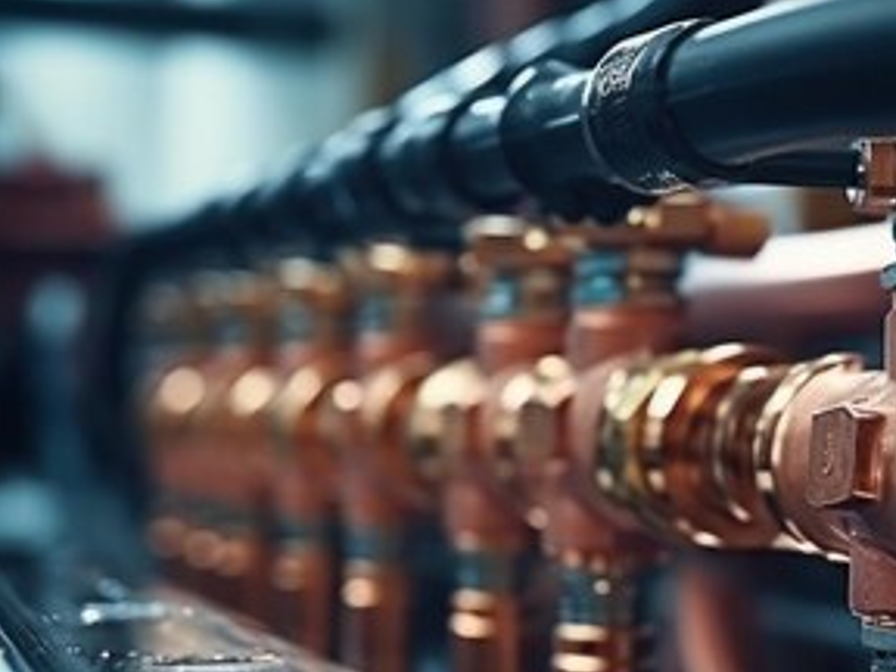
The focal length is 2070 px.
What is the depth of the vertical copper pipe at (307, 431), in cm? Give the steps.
Opposite edges: (317, 260), (295, 643)
True span ≈ 17.3 cm
Span in pixels = √((317 - 295)² + (643 - 260)²) = 384 px
Distance from the camera = focal length × true span / span in pixels = 2070 × 17.3 / 384 = 93.3 cm
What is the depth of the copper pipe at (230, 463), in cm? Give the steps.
Opposite edges: (237, 272), (224, 602)
True span ≈ 16.7 cm
Span in pixels = √((237 - 224)² + (602 - 272)²) = 330 px
Distance from the camera = focal length × true span / span in pixels = 2070 × 16.7 / 330 = 104.8 cm
